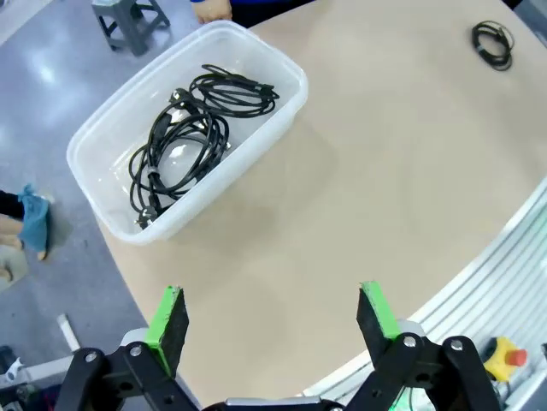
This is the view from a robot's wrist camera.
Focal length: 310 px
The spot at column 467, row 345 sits 8.3 centimeters from the camera.
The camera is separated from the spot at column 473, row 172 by 46.9 centimeters.
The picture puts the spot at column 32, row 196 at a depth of 132.3 centimeters.
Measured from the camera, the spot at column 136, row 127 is 46.7 centimeters away.
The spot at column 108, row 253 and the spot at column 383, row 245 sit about 134.9 centimeters from each other.
